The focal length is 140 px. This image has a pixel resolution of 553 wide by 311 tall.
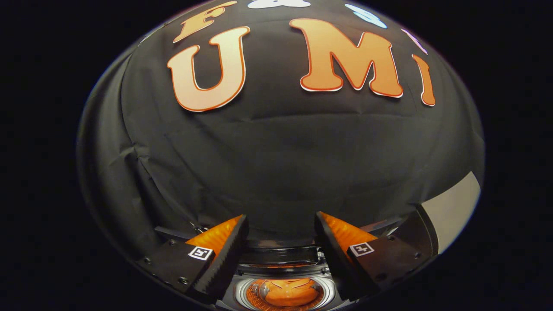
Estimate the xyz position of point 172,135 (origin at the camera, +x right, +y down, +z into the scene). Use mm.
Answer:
(-429, -99, 419)

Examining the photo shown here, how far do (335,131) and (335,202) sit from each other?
0.351 m

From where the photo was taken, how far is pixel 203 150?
450 millimetres

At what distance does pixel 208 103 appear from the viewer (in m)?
0.360

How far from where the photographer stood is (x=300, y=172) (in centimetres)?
47.2

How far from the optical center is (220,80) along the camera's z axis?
0.320 metres

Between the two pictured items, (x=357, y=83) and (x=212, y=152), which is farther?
(x=212, y=152)

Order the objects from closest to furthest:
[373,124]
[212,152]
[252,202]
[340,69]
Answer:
[340,69]
[373,124]
[212,152]
[252,202]

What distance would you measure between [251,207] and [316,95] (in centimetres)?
56.3

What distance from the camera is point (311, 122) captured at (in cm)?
38.4

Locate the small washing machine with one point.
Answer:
(285, 268)

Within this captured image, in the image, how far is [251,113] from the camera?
37.7 centimetres

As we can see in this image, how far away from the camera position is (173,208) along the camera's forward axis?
0.502m

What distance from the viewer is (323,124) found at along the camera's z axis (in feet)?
1.264

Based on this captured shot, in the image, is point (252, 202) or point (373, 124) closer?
point (373, 124)

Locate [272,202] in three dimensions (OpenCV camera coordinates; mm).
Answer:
(-34, 214, 552)

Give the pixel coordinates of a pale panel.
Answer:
(453, 211)

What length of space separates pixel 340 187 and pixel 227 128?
475 mm

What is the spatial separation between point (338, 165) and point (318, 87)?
0.300 metres

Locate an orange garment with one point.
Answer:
[290, 293]
